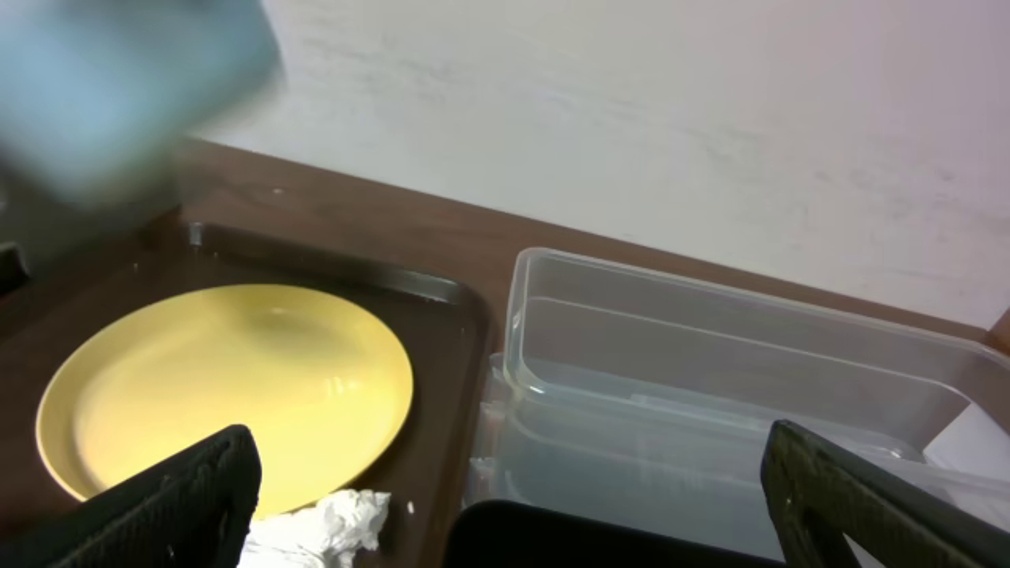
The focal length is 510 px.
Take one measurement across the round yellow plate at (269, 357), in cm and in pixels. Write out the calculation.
Real size ~ 18.4 cm
Opposite edges: (52, 379), (407, 414)
Apparent size = sqrt((407 - 52)**2 + (414 - 379)**2) = 357 px
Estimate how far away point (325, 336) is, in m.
0.346
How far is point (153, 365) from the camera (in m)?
0.301
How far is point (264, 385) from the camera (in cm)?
30.5
